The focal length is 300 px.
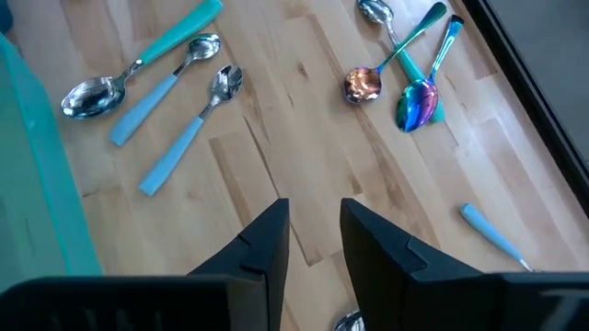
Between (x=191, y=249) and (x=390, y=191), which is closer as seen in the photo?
(x=191, y=249)

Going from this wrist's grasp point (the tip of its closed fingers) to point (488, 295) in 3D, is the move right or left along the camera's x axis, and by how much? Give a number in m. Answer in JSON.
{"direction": "right", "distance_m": 0.016}

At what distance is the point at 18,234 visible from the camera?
9.77 inches

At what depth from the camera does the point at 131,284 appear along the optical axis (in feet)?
0.111

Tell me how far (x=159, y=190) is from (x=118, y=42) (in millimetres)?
163

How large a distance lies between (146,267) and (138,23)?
250mm

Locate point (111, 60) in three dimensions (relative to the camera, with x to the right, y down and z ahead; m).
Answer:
(-0.184, -0.106, 0.301)

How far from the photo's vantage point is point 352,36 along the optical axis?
1.221 ft

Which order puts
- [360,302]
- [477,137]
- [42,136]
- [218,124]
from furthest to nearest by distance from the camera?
[477,137] > [218,124] > [42,136] > [360,302]

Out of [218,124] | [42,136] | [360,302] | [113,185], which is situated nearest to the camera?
[360,302]

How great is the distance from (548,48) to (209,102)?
2126 millimetres

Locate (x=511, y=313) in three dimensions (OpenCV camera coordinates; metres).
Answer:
(0.027, 0.019, 0.037)

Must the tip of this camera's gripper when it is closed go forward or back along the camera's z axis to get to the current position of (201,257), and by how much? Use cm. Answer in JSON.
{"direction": "forward", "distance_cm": 16.5}

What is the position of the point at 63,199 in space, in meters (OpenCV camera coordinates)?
(-0.177, 0.027, 0.229)

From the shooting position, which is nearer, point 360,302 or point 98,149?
point 360,302

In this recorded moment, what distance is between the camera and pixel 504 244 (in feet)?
1.120

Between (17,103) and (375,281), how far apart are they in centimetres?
26.6

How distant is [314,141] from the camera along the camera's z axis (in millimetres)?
327

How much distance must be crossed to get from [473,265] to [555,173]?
182mm

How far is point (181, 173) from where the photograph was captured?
289 mm

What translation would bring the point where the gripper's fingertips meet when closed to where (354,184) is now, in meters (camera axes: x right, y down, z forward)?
(0.055, 0.003, 0.215)

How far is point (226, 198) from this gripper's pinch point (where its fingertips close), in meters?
0.199

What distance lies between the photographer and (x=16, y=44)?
285 millimetres

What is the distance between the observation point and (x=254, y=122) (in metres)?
0.318

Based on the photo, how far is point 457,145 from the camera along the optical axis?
365 mm

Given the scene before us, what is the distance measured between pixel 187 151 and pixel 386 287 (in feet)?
0.859
